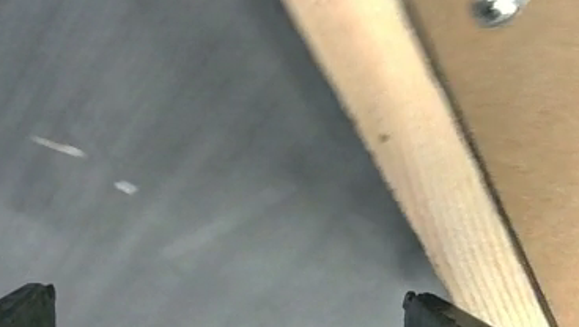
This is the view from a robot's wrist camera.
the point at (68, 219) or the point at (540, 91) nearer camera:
point at (540, 91)
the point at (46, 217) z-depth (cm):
16
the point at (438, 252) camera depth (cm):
15
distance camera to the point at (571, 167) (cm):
14
